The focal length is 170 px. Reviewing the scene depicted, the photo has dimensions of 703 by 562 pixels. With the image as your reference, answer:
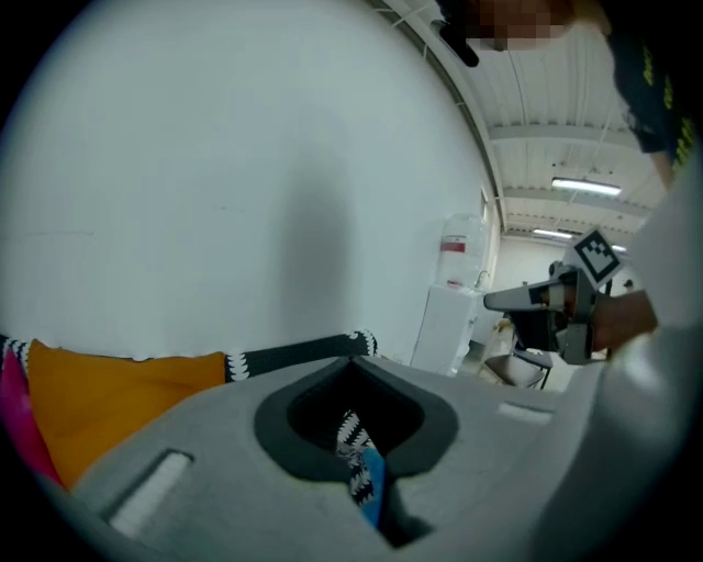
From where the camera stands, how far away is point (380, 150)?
21.32 inches

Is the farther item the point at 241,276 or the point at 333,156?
the point at 333,156

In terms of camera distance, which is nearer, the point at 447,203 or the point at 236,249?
the point at 236,249

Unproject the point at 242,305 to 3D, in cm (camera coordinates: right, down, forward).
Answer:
(-27.4, 6.8, 36.5)

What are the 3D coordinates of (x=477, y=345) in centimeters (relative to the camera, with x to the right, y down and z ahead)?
(150.3, 81.2, 164.8)

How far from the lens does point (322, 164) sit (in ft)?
1.370

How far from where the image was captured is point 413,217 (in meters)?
0.752

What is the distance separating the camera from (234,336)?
361mm

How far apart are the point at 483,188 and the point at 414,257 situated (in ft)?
8.722

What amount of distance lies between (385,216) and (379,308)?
0.387 metres

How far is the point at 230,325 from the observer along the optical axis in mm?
350

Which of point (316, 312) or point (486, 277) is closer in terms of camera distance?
point (316, 312)

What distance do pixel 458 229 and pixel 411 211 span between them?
396 mm

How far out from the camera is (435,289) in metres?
0.971

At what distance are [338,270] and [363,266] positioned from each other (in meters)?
0.106

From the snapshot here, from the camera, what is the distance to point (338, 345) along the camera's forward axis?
1.805 ft

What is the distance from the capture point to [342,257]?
530mm
